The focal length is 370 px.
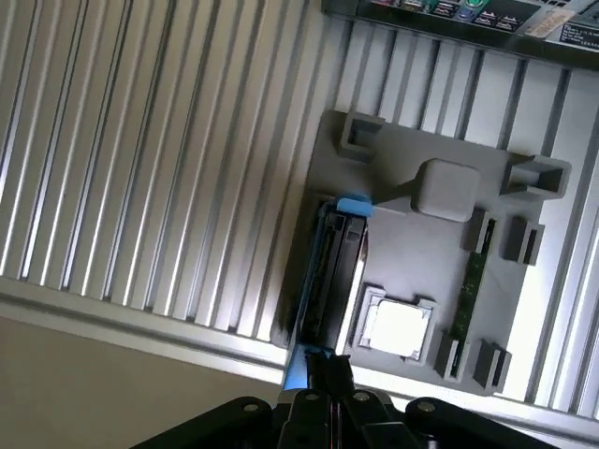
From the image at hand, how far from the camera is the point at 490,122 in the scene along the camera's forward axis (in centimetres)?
32.2

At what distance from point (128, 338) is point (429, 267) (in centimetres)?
27.5

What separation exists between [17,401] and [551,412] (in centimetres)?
48.9

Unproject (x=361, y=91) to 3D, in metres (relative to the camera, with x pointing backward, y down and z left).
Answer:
(-0.324, -0.122, -0.056)

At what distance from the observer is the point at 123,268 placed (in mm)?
334

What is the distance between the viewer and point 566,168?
278 mm

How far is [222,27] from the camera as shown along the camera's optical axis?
12.86 inches

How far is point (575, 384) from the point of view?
12.89 inches

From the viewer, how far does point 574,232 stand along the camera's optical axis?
1.063ft

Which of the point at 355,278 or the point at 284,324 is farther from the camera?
the point at 284,324

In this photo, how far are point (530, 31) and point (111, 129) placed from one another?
36.3 cm

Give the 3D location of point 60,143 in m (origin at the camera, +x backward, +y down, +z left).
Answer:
(-0.332, -0.078, 0.218)

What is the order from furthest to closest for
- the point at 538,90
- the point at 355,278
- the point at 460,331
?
the point at 538,90
the point at 460,331
the point at 355,278

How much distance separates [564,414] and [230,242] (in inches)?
13.23

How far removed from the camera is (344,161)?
320mm

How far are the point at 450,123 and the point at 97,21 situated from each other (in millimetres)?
329

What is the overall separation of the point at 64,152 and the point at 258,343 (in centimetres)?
24.8

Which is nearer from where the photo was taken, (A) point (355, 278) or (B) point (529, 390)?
(A) point (355, 278)

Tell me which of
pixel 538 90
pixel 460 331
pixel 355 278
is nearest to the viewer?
pixel 355 278

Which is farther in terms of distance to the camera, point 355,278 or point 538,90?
point 538,90

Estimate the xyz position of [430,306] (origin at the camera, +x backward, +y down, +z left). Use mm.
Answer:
(-310, 66, -112)

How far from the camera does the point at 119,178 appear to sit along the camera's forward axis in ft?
1.087

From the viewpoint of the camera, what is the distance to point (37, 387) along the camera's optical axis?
33.9cm
